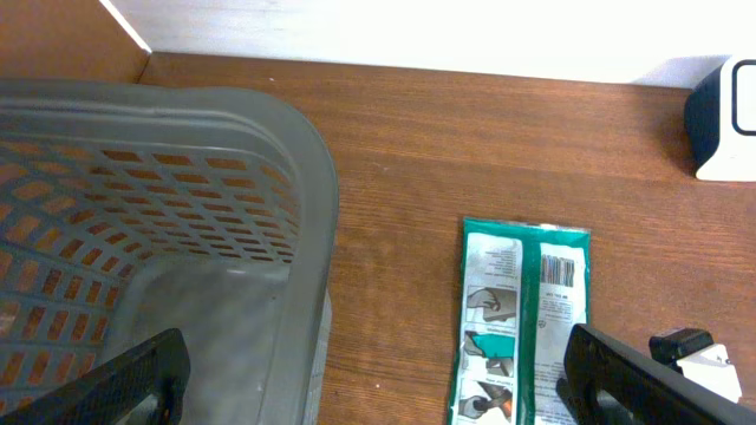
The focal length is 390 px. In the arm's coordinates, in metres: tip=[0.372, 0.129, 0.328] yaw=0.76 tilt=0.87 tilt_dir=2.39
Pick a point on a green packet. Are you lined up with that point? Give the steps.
Green packet: pixel (526, 260)
Where the gripper would land if lowered straight down: (398, 372)
Error right in the image ≈ 0.144 m
Error up in the image ≈ 0.115 m
Image right, in the arm's axes = (cos(yaw), sin(yaw)) = (cos(0.76), sin(0.76)) = (0.725, 0.689)
Image up, in the arm's axes = (-sin(yaw), cos(yaw)) = (-0.689, 0.725)
Move = error right × image right + error up × image up = 0.144 × (0.725, 0.689) + 0.115 × (-0.689, 0.725) = (0.025, 0.183) m
Target = tip + move = (0.372, 0.129) + (0.025, 0.183) = (0.397, 0.312) m
Distance to move = √(0.025² + 0.183²) = 0.185 m
Lined up (within 0.02 m)? 0.185 ≥ 0.02, so no
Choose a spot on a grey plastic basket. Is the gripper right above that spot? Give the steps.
Grey plastic basket: pixel (169, 202)
Where the gripper would land if lowered straight down: (398, 372)
Error right in the image ≈ -0.184 m
Error up in the image ≈ 0.125 m
Image right, in the arm's axes = (cos(yaw), sin(yaw)) = (cos(0.76), sin(0.76)) = (0.725, 0.689)
Image up, in the arm's axes = (-sin(yaw), cos(yaw)) = (-0.689, 0.725)
Move = error right × image right + error up × image up = -0.184 × (0.725, 0.689) + 0.125 × (-0.689, 0.725) = (-0.220, -0.036) m
Target = tip + move = (0.372, 0.129) + (-0.220, -0.036) = (0.152, 0.093) m
Distance to move = √((-0.220)² + (-0.036)²) = 0.223 m
Lined up (within 0.02 m)? 0.223 ≥ 0.02, so no
